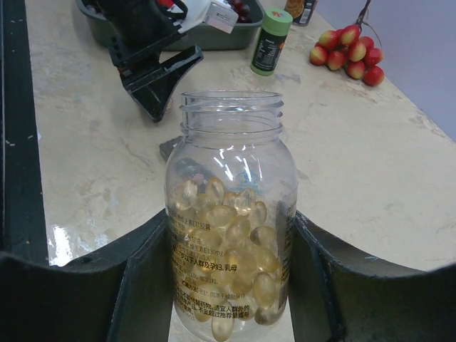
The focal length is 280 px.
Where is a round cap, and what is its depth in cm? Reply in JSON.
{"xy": [278, 21], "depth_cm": 46.3}
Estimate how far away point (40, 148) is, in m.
0.35
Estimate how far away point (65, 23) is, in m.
0.52
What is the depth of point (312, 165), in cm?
43.2
